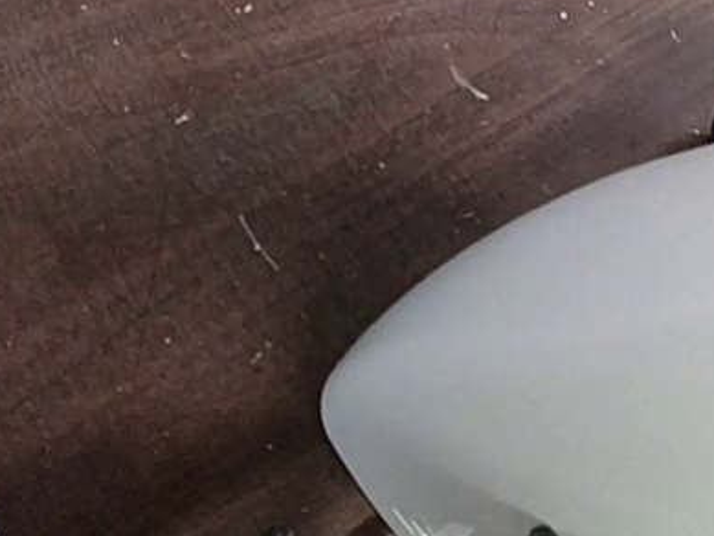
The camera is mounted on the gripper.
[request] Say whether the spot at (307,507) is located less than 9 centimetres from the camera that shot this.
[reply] no
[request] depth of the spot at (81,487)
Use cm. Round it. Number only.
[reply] 13
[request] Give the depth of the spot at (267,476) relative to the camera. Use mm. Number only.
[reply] 146
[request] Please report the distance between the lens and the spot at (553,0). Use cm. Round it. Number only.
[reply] 23
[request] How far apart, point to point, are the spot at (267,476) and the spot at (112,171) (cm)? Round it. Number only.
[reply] 9
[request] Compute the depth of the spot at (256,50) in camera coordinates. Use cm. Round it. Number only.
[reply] 19
